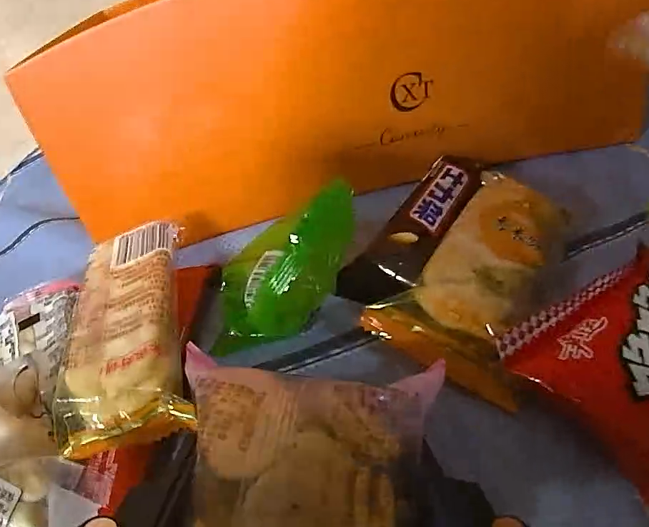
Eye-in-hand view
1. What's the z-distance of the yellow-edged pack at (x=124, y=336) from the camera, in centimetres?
13.2cm
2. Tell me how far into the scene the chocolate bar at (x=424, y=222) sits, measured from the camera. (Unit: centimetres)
17.9cm
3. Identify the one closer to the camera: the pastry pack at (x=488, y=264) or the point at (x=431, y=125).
The pastry pack at (x=488, y=264)
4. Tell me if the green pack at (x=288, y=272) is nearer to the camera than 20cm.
Yes
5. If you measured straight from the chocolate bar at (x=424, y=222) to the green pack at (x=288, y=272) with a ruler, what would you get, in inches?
2.7in
